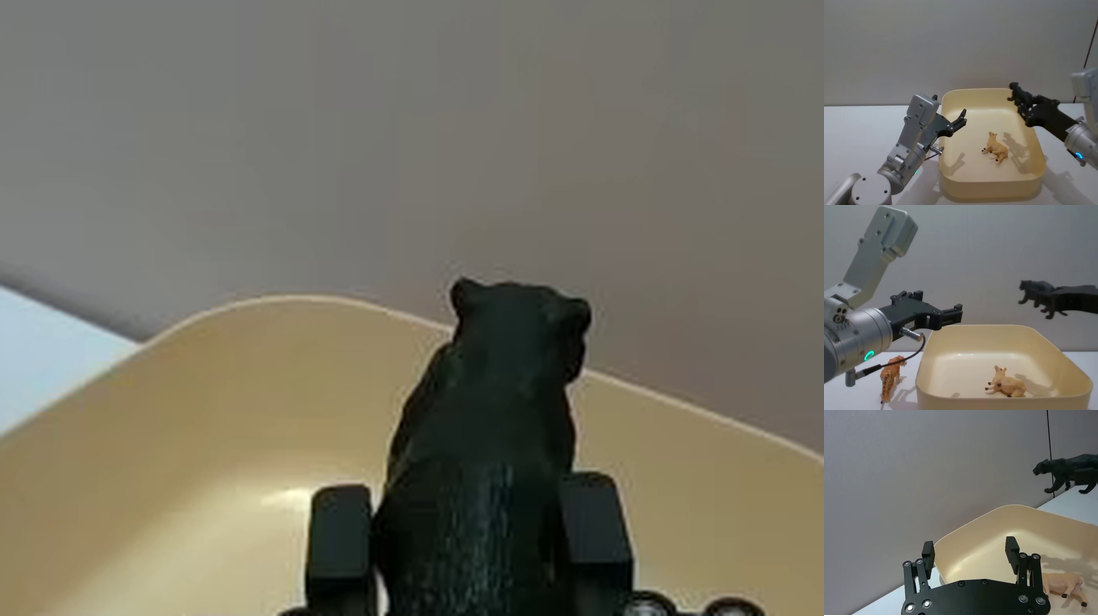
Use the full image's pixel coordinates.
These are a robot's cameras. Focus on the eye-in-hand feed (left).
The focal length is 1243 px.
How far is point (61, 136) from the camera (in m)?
0.525
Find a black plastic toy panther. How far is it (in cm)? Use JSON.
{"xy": [482, 435], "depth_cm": 16.8}
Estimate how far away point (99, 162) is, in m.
0.519
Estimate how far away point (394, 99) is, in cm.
41.9
